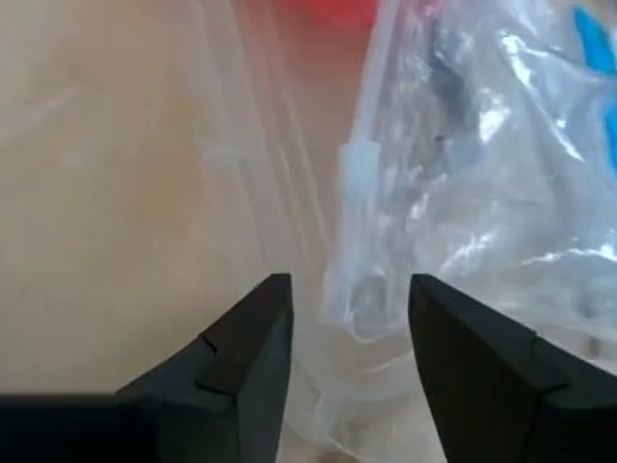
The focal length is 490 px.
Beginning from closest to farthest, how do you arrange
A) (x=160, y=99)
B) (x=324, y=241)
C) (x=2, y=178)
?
1. (x=2, y=178)
2. (x=160, y=99)
3. (x=324, y=241)

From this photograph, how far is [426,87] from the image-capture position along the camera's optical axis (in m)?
0.191

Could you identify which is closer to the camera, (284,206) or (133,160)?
(133,160)

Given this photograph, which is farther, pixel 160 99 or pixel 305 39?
pixel 305 39

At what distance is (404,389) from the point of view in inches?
5.79

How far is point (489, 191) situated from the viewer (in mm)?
202

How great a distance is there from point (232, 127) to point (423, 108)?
0.088 meters

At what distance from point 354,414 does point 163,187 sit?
0.259 feet

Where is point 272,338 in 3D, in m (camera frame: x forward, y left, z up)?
(0.080, 0.006, -0.017)

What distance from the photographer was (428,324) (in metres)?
0.095

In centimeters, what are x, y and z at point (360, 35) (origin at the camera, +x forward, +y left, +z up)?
(17.3, -1.9, 7.1)

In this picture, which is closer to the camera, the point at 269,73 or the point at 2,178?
the point at 2,178

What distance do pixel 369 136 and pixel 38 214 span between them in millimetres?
105

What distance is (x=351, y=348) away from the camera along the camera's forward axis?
0.138 metres

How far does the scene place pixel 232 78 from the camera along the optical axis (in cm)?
13.4

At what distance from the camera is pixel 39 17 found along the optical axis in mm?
105

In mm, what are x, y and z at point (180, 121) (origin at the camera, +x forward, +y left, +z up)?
(121, 32, 28)

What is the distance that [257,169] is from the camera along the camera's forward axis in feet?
0.433

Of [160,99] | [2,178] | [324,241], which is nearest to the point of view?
[2,178]

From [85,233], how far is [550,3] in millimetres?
317

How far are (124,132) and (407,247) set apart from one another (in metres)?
0.096

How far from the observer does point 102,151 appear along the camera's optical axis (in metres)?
0.107
